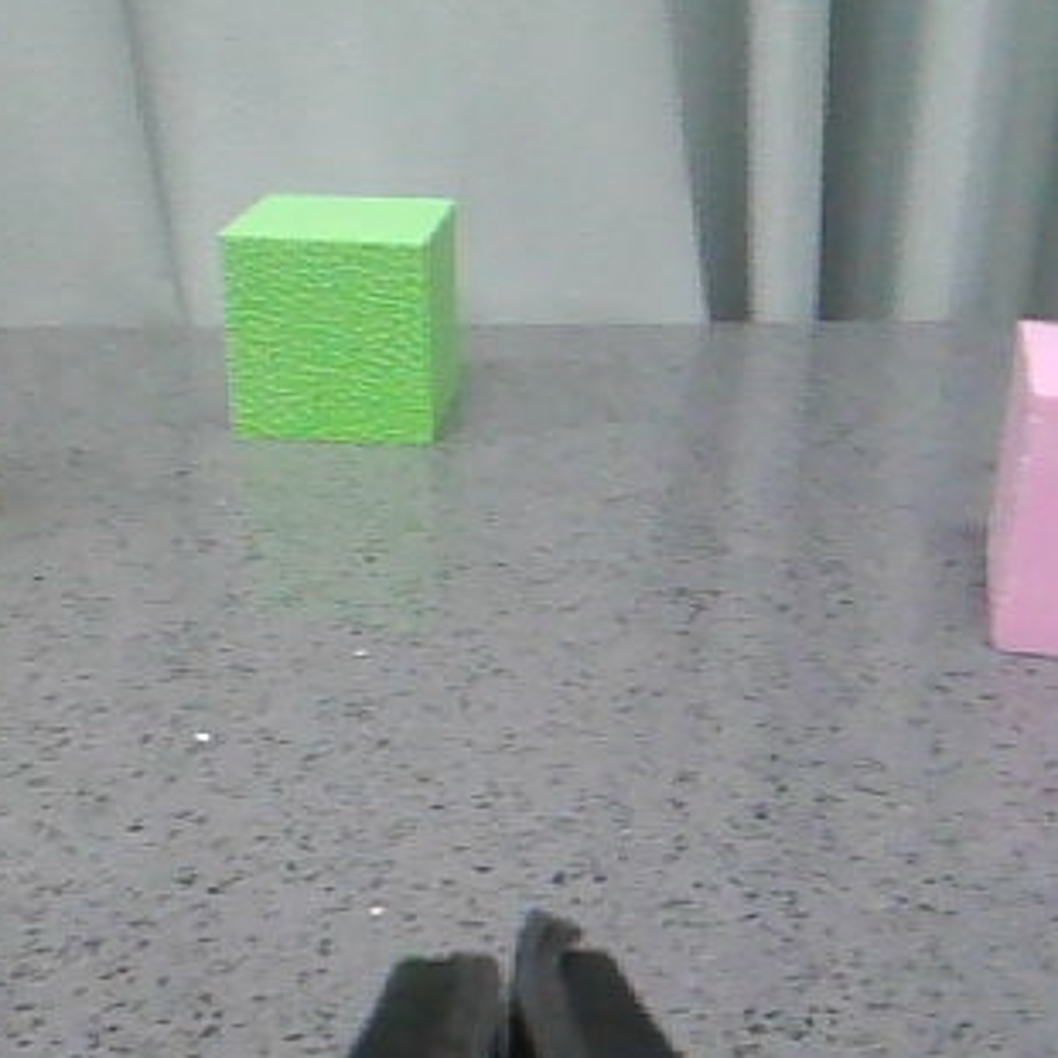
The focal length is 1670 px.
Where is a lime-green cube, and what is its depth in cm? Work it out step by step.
Location: (342, 325)
Endpoints: (341, 199), (341, 441)
Apparent size = 441 - 199 = 242 px
Physical size: about 7.3 cm
Distance = focal length * physical size / apparent size = 1670 * 7.3 / 242 = 50.4 cm
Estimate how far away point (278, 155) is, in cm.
60.0
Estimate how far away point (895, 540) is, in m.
0.43
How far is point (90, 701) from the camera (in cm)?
35.2
